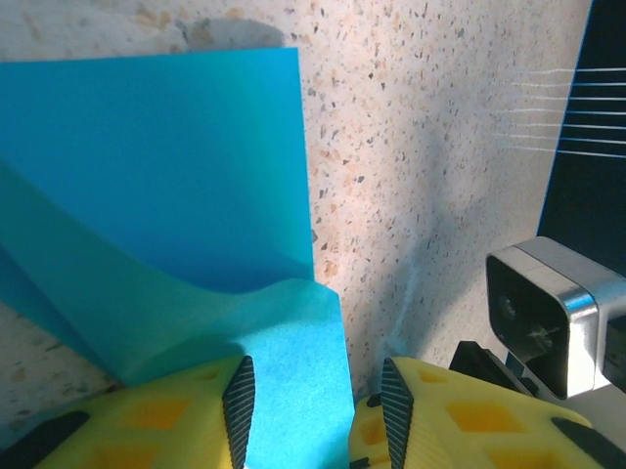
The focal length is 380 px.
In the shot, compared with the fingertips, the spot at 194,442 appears lower.
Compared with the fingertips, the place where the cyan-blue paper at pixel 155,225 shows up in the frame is higher.
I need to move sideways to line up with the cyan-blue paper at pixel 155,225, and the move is 3.0 centimeters left.
